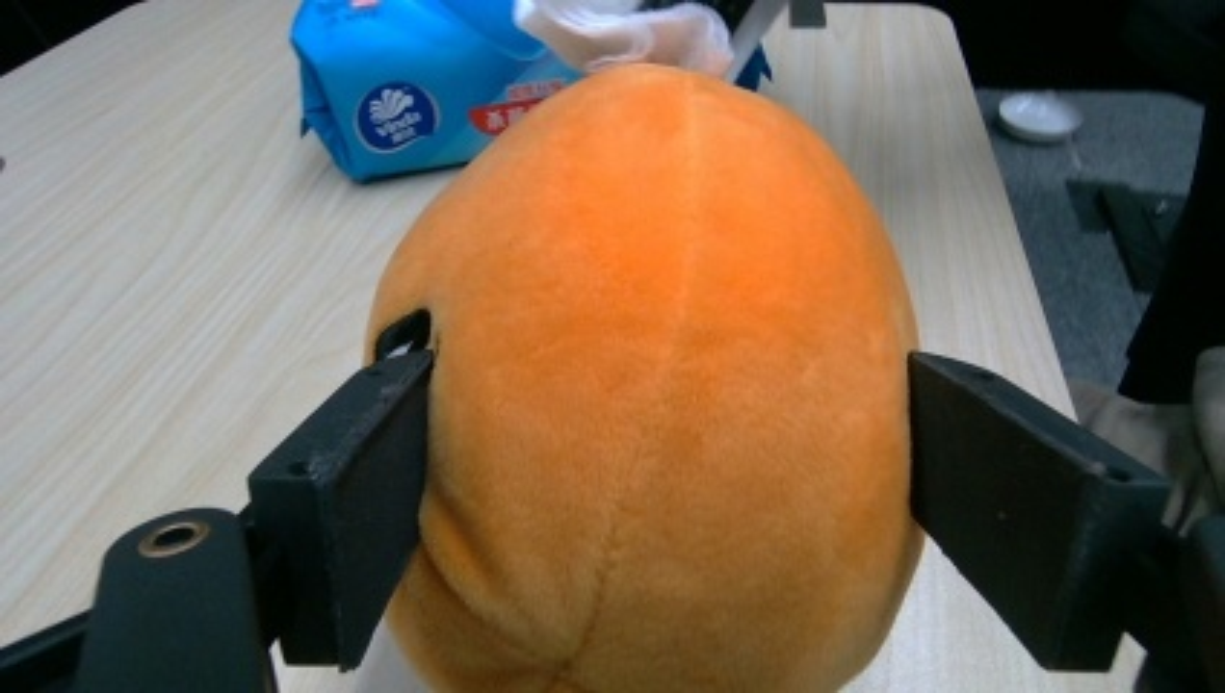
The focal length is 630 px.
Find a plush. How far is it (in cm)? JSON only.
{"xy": [648, 269], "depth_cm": 7.4}
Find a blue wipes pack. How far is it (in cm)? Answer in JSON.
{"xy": [426, 73], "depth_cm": 26.2}
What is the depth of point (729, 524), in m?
0.069
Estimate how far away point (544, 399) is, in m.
0.074
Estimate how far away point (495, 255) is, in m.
0.082
